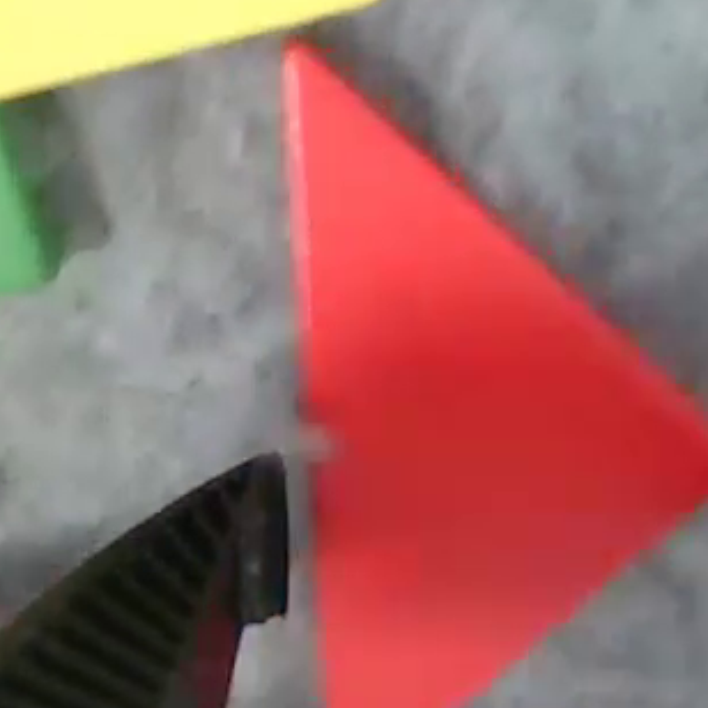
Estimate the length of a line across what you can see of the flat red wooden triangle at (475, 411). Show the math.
Real span ≈ 4.2 cm
Opposite edges: (312, 423), (690, 396)
Span in pixels = √((690 − 312)² + (423 − 396)²) = 379 px
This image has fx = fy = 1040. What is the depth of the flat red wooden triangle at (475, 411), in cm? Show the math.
Depth = focal length × real span ÷ span in pixels = 1040 × 4.2 ÷ 379 = 11.5 cm
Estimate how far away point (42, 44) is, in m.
0.096
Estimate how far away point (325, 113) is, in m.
0.103
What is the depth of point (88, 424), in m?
0.124
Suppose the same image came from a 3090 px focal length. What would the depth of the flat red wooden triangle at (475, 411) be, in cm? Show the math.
Depth = focal length × real span ÷ span in pixels = 3090 × 4.2 ÷ 379 = 34.2 cm
